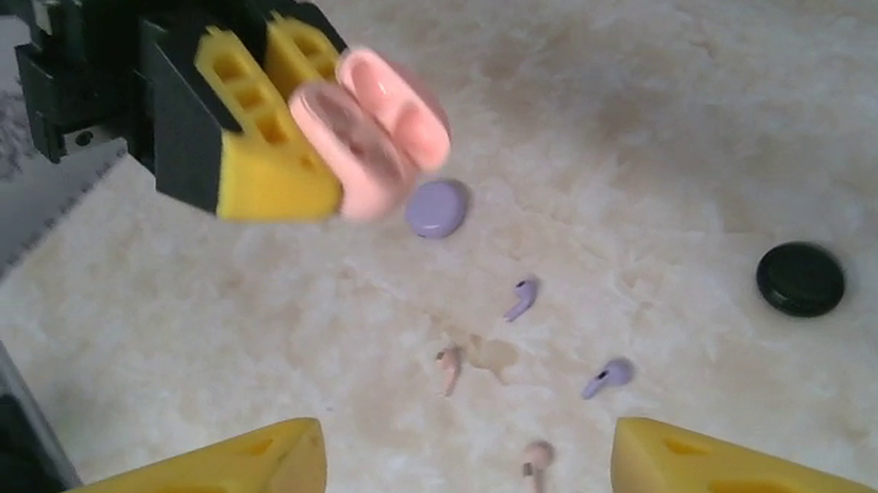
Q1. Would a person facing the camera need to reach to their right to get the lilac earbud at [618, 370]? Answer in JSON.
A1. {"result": "no"}

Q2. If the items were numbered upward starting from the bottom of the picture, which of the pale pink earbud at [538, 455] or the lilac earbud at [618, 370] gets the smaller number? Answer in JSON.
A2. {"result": "the pale pink earbud"}

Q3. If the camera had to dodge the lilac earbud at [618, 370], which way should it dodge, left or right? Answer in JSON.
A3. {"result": "left"}

